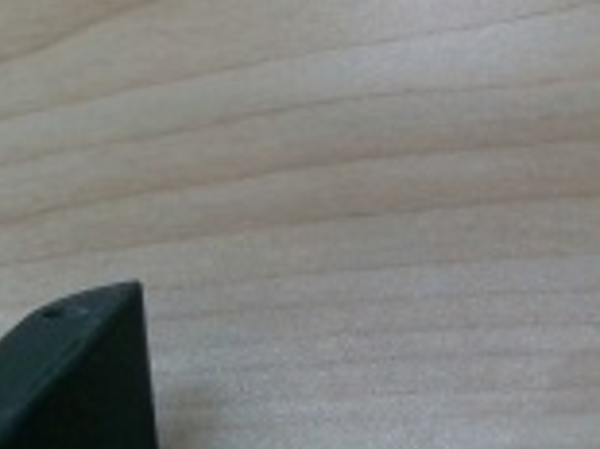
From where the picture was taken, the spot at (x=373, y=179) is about 0.123m away.
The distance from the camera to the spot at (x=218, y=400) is 0.107m.
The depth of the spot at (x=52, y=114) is 0.136m.
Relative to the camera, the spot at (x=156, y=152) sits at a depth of 0.130m.
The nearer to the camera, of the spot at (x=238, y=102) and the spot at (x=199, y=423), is the spot at (x=199, y=423).
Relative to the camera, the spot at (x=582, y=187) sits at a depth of 0.118m.
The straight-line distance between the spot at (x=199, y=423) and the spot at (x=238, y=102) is 0.051m.
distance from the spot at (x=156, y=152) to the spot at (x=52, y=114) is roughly 0.019m
